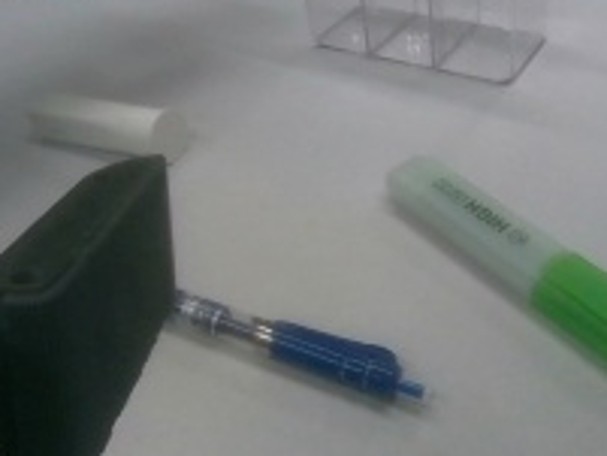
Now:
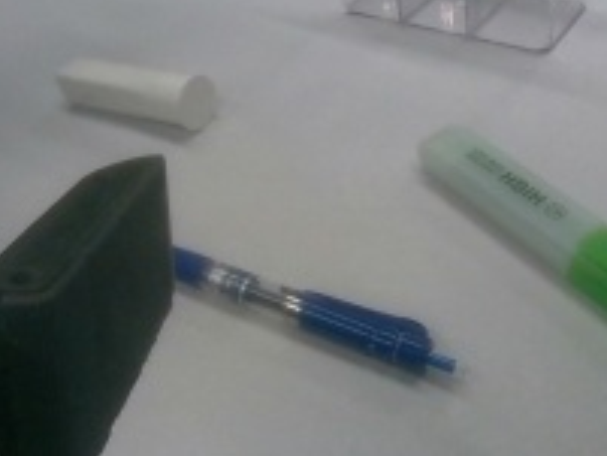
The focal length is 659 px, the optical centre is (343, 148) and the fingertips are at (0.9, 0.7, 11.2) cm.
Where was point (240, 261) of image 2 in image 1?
[212, 293]
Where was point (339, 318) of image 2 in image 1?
[311, 347]
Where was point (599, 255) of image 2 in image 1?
[561, 279]
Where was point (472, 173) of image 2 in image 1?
[438, 202]
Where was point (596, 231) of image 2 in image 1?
[557, 256]
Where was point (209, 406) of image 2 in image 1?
[183, 437]
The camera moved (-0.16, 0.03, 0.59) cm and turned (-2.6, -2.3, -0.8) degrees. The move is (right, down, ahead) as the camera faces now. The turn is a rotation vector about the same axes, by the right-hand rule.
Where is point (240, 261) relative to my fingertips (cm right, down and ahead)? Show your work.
Same point in image 1: (212, 293)
Lens distortion: small
With the camera's turn undone = (212, 293) rotated by (2.6, 2.3, 0.8) degrees = (239, 259)
Parallax in y = 259 − 261 = -2 px, too small to triangulate
Depth by eye ≈ 24.6 cm
Right of the camera = (x − centre x) × depth ÷ focal length = (240 − 343) × 24.6 ÷ 659 = -3.8 cm
Down from the camera = (y − centre y) × depth ÷ focal length = (261 − 148) × 24.6 ÷ 659 = 4.2 cm
Offset = (right, down, depth) − fingertips = (-3.8, 4.2, 24.6) − (0.9, 0.7, 11.2) = (-4.7, 3.5, 13.4) cm
Would closing now pinch that exact spot? no
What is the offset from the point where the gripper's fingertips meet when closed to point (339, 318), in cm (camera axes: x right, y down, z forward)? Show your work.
Same point in image 1: (311, 347)
Lens distortion: small
With the camera's turn undone = (311, 347) rotated by (2.6, 2.3, 0.8) degrees = (335, 314)
Parallax in x = 335 − 339 = -4 px, too small to triangulate
Depth by eye ≈ 20.7 cm
Right of the camera = (x − centre x) × depth ÷ focal length = (339 − 343) × 20.7 ÷ 659 = -0.1 cm
Down from the camera = (y − centre y) × depth ÷ focal length = (318 − 148) × 20.7 ÷ 659 = 5.3 cm
Offset = (right, down, depth) − fingertips = (-0.1, 5.3, 20.7) − (0.9, 0.7, 11.2) = (-1.0, 4.6, 9.5) cm
Would closing now pinch that exact spot? no
